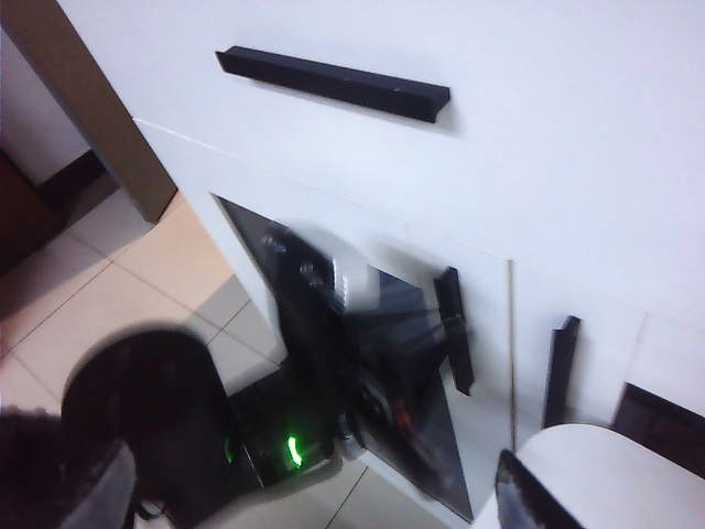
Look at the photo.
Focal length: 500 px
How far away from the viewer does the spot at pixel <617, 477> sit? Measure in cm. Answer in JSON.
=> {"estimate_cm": 29.5}
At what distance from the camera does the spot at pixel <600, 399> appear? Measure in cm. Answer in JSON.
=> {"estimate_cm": 31.2}
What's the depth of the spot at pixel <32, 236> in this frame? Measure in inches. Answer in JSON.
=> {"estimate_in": 70.0}
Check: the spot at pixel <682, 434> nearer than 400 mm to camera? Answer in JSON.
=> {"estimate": true}
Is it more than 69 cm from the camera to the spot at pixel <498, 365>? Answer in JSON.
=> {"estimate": false}
